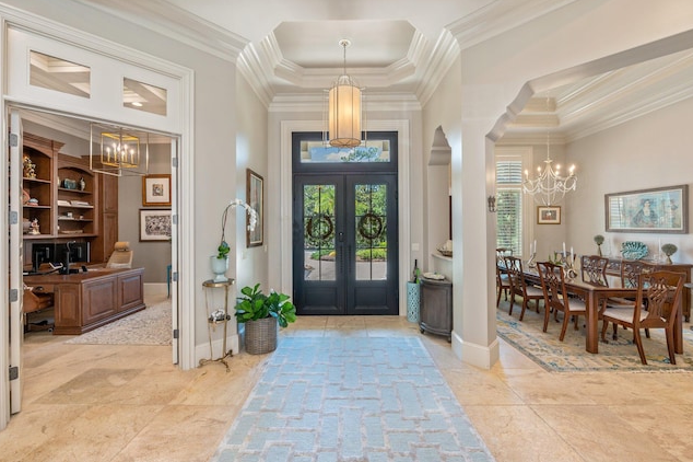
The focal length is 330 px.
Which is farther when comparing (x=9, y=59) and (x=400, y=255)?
(x=400, y=255)

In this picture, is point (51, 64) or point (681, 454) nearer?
point (681, 454)

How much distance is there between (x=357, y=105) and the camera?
3769mm

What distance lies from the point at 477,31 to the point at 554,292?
333cm

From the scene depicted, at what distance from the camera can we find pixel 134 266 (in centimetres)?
717

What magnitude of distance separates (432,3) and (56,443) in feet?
14.6

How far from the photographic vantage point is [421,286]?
4405mm

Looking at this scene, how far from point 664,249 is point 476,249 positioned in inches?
143

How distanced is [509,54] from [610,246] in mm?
4808

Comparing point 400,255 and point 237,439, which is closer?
point 237,439

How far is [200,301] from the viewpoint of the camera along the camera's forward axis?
3440 millimetres

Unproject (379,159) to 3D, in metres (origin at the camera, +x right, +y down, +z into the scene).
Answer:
(0.52, -1.12, 5.23)

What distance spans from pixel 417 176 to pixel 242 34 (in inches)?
118

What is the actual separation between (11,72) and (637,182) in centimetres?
789

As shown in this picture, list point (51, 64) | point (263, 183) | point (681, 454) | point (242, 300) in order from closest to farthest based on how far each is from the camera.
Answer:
point (681, 454) → point (51, 64) → point (242, 300) → point (263, 183)

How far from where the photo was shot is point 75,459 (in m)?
2.09

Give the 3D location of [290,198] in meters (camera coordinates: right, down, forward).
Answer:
(-0.87, -0.50, 5.17)

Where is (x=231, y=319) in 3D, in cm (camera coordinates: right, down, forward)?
(-127, 97, 368)

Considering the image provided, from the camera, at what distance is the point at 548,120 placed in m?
6.51

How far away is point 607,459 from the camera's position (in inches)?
81.1

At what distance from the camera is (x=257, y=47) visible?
3809 mm

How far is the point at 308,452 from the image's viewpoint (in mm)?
2128

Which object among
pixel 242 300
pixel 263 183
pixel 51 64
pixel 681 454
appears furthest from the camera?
pixel 263 183
